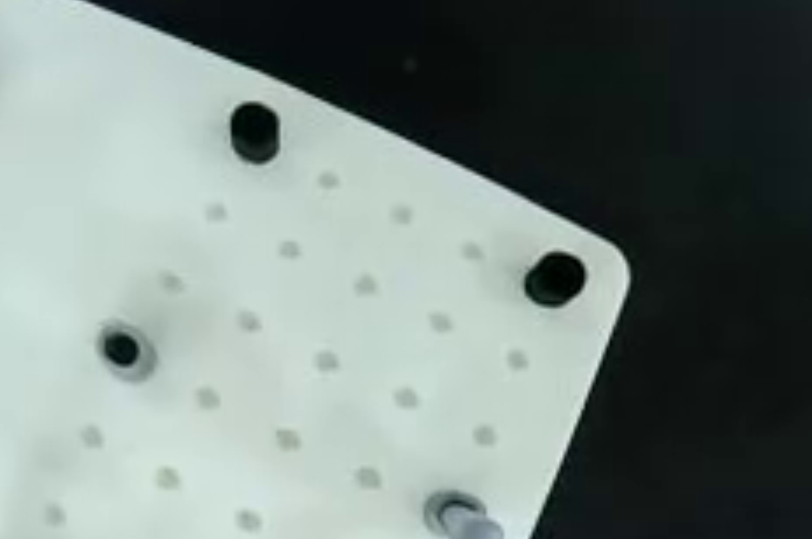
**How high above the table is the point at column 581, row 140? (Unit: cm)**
around 0.0 centimetres

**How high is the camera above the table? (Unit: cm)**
around 16.9 centimetres

